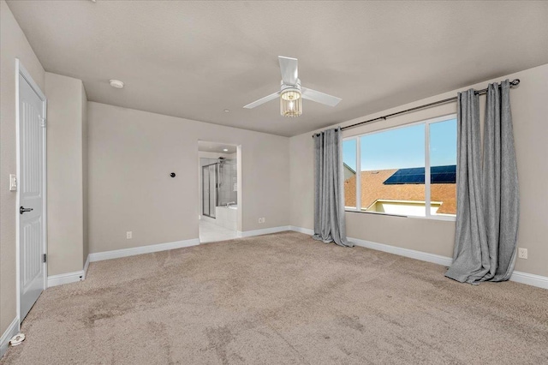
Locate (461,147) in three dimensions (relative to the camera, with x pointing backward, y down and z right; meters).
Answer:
(-3.04, -0.44, 2.41)

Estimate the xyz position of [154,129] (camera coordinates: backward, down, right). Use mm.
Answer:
(-4133, -917, -2080)

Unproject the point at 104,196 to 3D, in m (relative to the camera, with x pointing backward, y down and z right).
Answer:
(-3.69, 0.22, -2.64)

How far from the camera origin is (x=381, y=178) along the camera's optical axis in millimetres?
4207

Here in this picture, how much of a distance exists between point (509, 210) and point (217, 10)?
142 inches

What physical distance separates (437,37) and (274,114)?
2.53 metres

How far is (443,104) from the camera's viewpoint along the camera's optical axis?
3.34m

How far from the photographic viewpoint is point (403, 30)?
1.96 m

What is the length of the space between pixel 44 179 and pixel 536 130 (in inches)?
213

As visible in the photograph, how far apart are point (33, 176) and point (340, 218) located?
4.29 metres

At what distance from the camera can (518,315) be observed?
79.2 inches

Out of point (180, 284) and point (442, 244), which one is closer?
point (180, 284)

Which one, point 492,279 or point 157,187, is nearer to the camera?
point 492,279

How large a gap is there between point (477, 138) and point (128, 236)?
17.0 ft

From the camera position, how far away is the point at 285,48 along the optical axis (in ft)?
7.14

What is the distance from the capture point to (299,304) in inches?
87.7

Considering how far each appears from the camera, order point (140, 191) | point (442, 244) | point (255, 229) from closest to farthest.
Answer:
point (442, 244) < point (140, 191) < point (255, 229)

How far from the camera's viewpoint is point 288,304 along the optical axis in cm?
223

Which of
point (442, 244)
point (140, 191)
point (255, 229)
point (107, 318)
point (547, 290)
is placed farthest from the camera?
point (255, 229)

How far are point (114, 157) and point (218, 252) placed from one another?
2270 mm

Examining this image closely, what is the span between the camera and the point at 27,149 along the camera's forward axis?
2.16 metres

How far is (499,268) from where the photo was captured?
9.02ft

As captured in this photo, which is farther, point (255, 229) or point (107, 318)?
point (255, 229)
